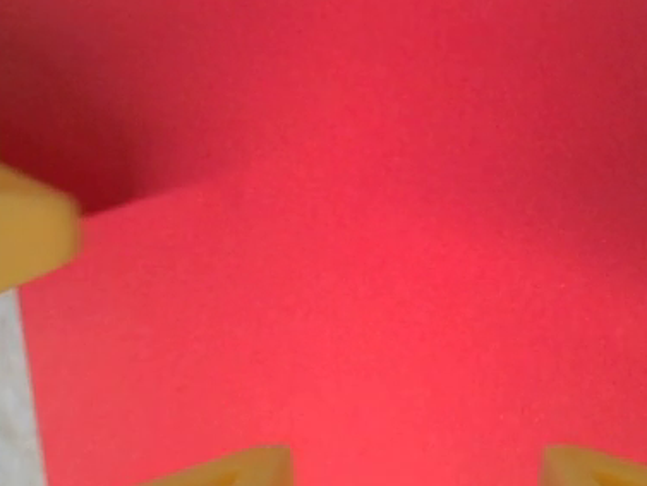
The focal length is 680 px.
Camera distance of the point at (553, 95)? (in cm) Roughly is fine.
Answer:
about 14 centimetres
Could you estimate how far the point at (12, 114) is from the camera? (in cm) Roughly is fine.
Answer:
about 17 centimetres
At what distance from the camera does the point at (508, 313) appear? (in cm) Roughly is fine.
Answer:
about 16 centimetres
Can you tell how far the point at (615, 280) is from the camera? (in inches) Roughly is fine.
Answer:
about 5 inches
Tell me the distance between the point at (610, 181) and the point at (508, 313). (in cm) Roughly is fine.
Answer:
about 4 centimetres
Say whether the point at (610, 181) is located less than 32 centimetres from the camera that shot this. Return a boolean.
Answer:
true
